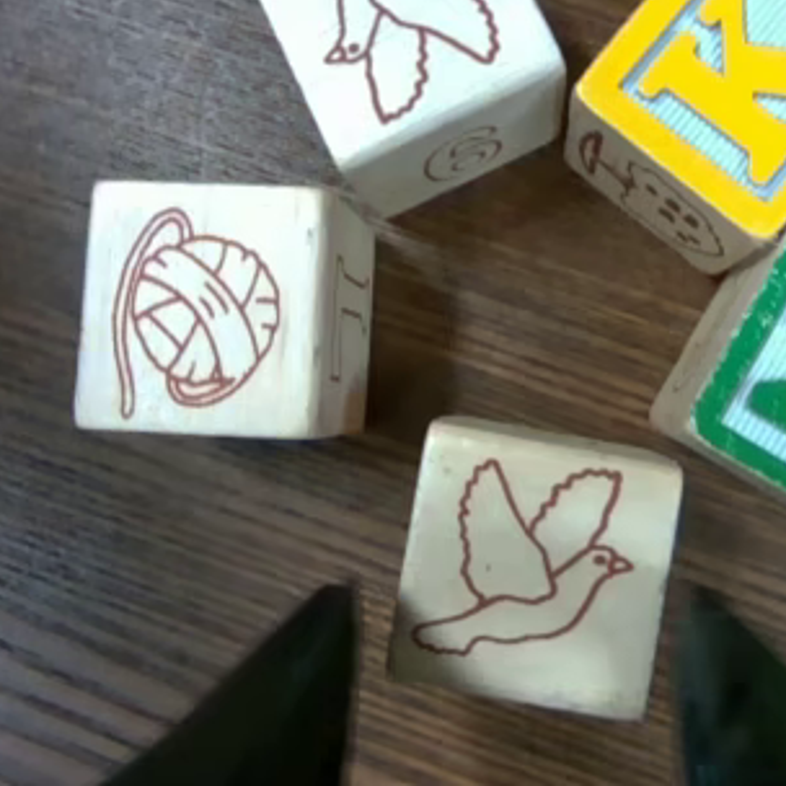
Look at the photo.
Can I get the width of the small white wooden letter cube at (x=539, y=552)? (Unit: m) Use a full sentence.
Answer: To grasp the small white wooden letter cube at (x=539, y=552), the gripper must open about 0.029 metres.
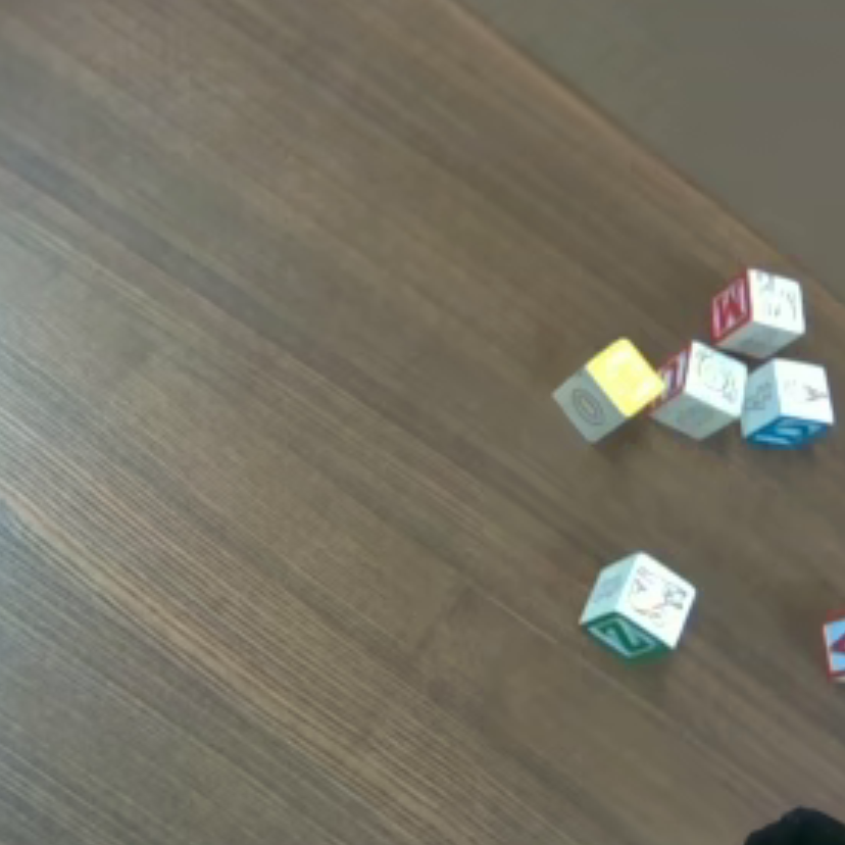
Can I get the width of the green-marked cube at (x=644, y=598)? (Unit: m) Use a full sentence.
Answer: To grasp the green-marked cube at (x=644, y=598), the gripper must open about 0.037 metres.
